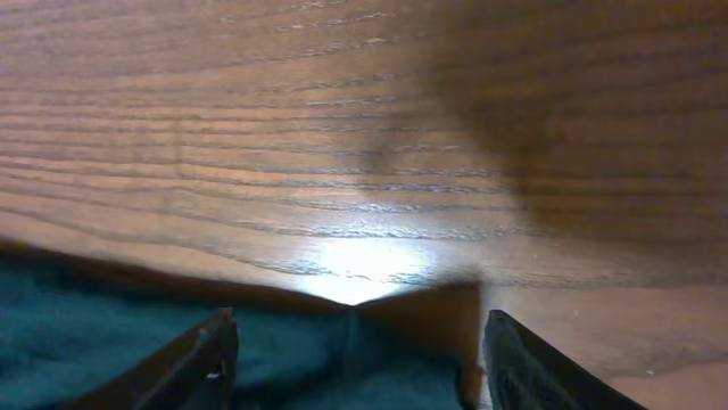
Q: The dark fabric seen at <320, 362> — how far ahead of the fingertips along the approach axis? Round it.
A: Roughly 4 cm.
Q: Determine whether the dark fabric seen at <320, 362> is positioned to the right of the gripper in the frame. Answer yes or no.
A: no
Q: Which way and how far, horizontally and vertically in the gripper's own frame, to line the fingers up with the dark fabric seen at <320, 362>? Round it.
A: Left 2 cm, down 5 cm.
